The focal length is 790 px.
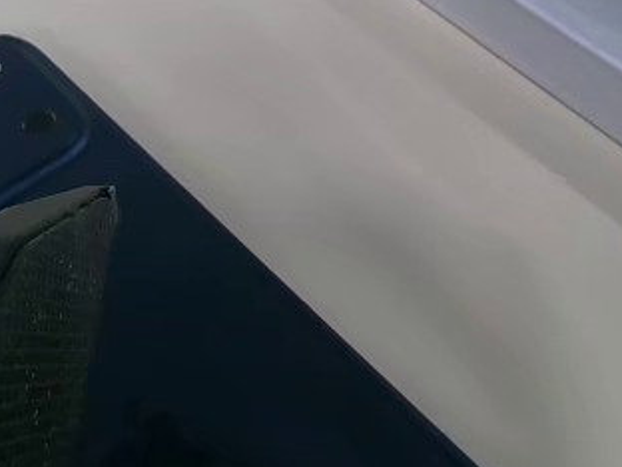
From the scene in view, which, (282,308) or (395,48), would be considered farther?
(395,48)

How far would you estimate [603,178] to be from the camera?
0.619ft

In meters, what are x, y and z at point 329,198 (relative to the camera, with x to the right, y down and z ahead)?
(0.004, -0.008, 0.176)

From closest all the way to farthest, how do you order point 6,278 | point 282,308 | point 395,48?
point 6,278 → point 282,308 → point 395,48

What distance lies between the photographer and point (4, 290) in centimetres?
7.1

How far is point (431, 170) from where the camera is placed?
184 millimetres

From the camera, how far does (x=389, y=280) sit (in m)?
0.17

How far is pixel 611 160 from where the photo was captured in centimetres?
19.2

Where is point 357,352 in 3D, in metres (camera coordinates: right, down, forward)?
(0.008, 0.021, 0.142)

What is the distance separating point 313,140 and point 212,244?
45 millimetres

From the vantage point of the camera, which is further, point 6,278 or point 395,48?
point 395,48

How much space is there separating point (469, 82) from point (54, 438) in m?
0.15

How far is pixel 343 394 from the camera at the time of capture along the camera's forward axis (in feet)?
0.45

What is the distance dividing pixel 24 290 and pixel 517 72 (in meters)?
0.16

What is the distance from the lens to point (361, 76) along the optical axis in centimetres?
19.6

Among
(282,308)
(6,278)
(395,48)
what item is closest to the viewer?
(6,278)

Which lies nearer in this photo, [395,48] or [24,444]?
[24,444]

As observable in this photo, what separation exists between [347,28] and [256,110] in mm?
38

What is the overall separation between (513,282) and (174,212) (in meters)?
0.07

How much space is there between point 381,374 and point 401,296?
0.02 meters

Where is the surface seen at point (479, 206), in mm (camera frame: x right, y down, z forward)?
(38, -6, 180)

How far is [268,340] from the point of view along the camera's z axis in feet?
0.46

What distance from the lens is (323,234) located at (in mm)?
170
